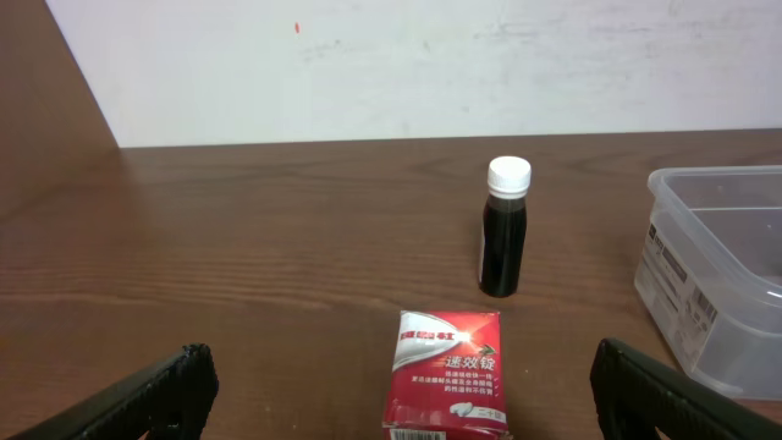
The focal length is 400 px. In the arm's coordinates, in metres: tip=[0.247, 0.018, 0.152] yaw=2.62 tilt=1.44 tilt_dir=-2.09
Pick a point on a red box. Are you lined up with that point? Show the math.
Red box: at (446, 396)
Spot straight below the gripper: below the image
Gap right in the image ≈ 0.021 m
Gap up in the image ≈ 0.055 m
Image right, in the arm's axes = (cos(yaw), sin(yaw)) = (cos(2.62), sin(2.62)) = (-0.867, 0.498)
Image up, in the arm's axes = (-sin(yaw), cos(yaw)) = (-0.498, -0.867)
Move = gap right · image right + gap up · image up = 0.021 · (-0.867, 0.498) + 0.055 · (-0.498, -0.867) = (-0.046, -0.037) m
Goal = tip + move = (0.247, 0.018) + (-0.046, -0.037) = (0.201, -0.019) m
Distance to move = √((-0.046)² + (-0.037)²) = 0.059 m
Lined up (within 0.02 m)? 0.059 ≥ 0.02, so no
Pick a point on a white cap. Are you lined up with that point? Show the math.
White cap: at (508, 169)
Spot straight below the gripper: below the image
Gap right in the image ≈ 0.078 m
Gap up in the image ≈ 0.188 m
Image right, in the arm's axes = (cos(yaw), sin(yaw)) = (cos(2.62), sin(2.62)) = (-0.867, 0.498)
Image up, in the arm's axes = (-sin(yaw), cos(yaw)) = (-0.498, -0.867)
Move = gap right · image right + gap up · image up = 0.078 · (-0.867, 0.498) + 0.188 · (-0.498, -0.867) = (-0.161, -0.124) m
Goal = tip + move = (0.247, 0.018) + (-0.161, -0.124) = (0.086, -0.106) m
Distance to move = √((-0.161)² + (-0.124)²) = 0.203 m
Lined up (within 0.02 m)? 0.203 ≥ 0.02, so no
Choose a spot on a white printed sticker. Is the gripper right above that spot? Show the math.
White printed sticker: at (686, 304)
Spot straight below the gripper: below the image
Gap right in the image ≈ 0.187 m
Gap up in the image ≈ 0.125 m
Image right, in the arm's axes = (cos(yaw), sin(yaw)) = (cos(2.62), sin(2.62)) = (-0.867, 0.498)
Image up, in the arm's axes = (-sin(yaw), cos(yaw)) = (-0.498, -0.867)
Move = gap right · image right + gap up · image up = 0.187 · (-0.867, 0.498) + 0.125 · (-0.498, -0.867) = (-0.224, -0.015) m
Goal = tip + move = (0.247, 0.018) + (-0.224, -0.015) = (0.023, 0.003) m
Distance to move = √((-0.224)² + (-0.015)²) = 0.225 m
Lined up (within 0.02 m)? 0.225 ≥ 0.02, so no
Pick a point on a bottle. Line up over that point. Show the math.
Bottle: at (504, 212)
Spot straight below the gripper: below the image
Gap right in the image ≈ 0.077 m
Gap up in the image ≈ 0.184 m
Image right, in the arm's axes = (cos(yaw), sin(yaw)) = (cos(2.62), sin(2.62)) = (-0.867, 0.498)
Image up, in the arm's axes = (-sin(yaw), cos(yaw)) = (-0.498, -0.867)
Move = gap right · image right + gap up · image up = 0.077 · (-0.867, 0.498) + 0.184 · (-0.498, -0.867) = (-0.158, -0.121) m
Goal = tip + move = (0.247, 0.018) + (-0.158, -0.121) = (0.089, -0.103) m
Distance to move = √((-0.158)² + (-0.121)²) = 0.199 m
Already lined up (within 0.02 m)? 0.199 ≥ 0.02, so no
